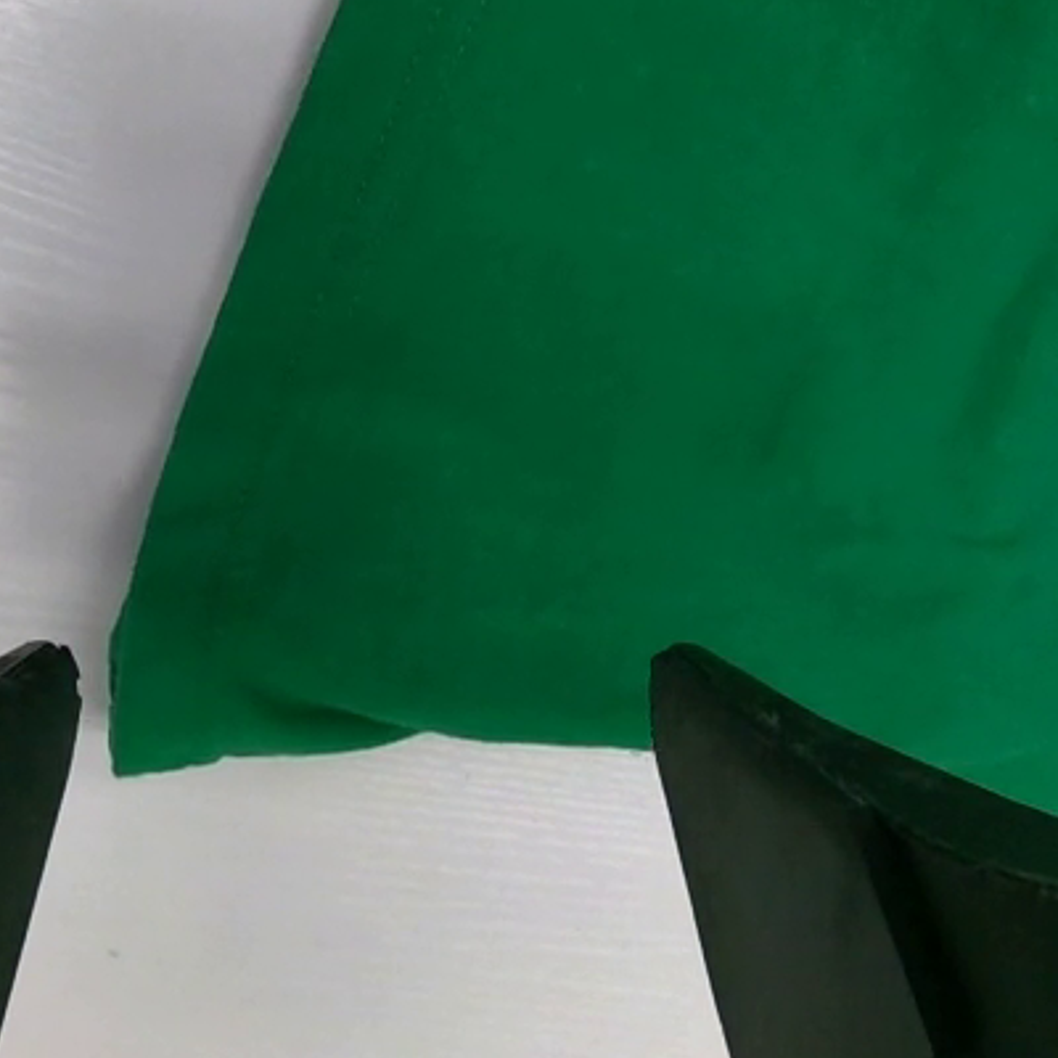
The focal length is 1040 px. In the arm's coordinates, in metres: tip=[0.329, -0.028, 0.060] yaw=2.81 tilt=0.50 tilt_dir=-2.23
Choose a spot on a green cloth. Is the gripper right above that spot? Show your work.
Green cloth: at (741, 279)
Spot straight below the gripper: (328, 532)
Gap right in the image ≈ 0.075 m
Gap up in the image ≈ 0.044 m
Image right, in the arm's axes = (cos(yaw), sin(yaw)) = (cos(2.81), sin(2.81)) = (-0.946, 0.326)
Image up, in the arm's axes = (-sin(yaw), cos(yaw)) = (-0.326, -0.946)
Move = gap right * image right + gap up * image up = 0.075 * (-0.946, 0.326) + 0.044 * (-0.326, -0.946) = (-0.085, -0.017) m
Goal = tip + move = (0.329, -0.028) + (-0.085, -0.017) = (0.244, -0.045) m
Length of the move = sqrt((-0.085)^2 + (-0.017)^2) = 0.087 m
Lined up (within 0.02 m)? 0.087 >= 0.02, so no
